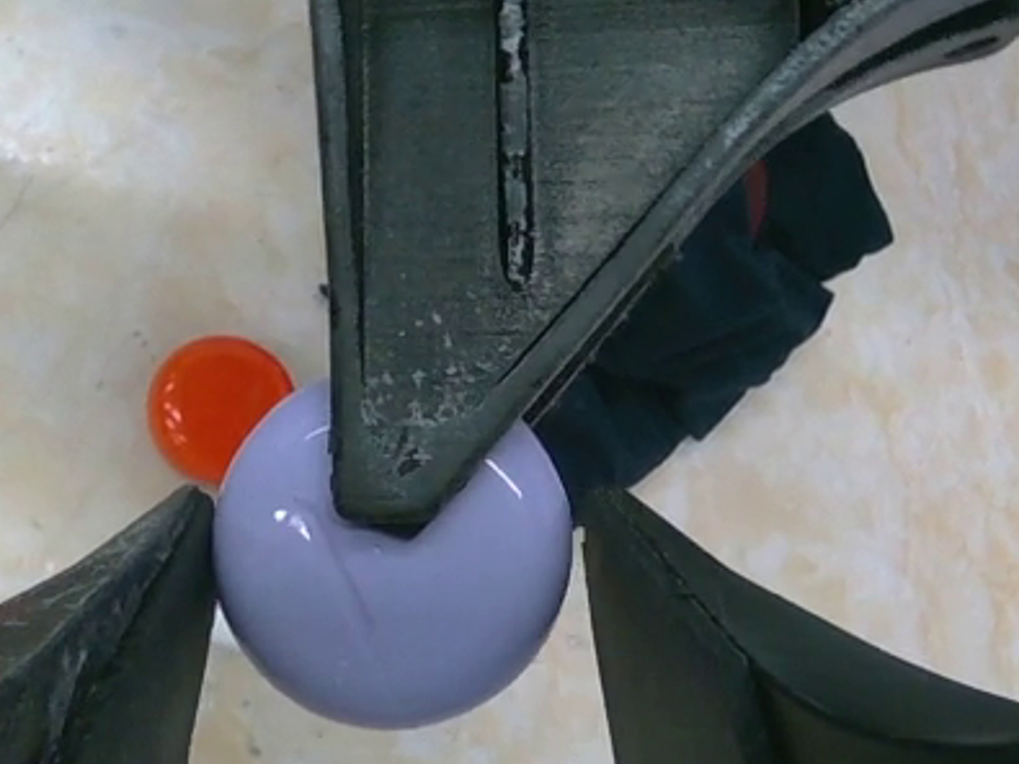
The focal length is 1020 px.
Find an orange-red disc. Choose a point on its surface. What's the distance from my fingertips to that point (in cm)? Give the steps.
Where the fingertips would meet: at (410, 512), depth ≈ 14.9 cm
Orange-red disc: at (215, 391), depth ≈ 32.5 cm
Forward = object depth - fingertip depth = 32.5 - 14.9 = 17.6 cm
Right of the fingertips ≈ -6.7 cm
Down from the fingertips ≈ -1.5 cm
Distance = √(forward² + right² + down²) = √(17.6² + (-6.7)² + (-1.5)²) = 18.9 cm
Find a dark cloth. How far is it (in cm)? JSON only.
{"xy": [741, 295], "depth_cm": 38.4}
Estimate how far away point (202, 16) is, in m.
0.374
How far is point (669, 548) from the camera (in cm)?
11.8
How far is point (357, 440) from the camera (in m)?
0.125
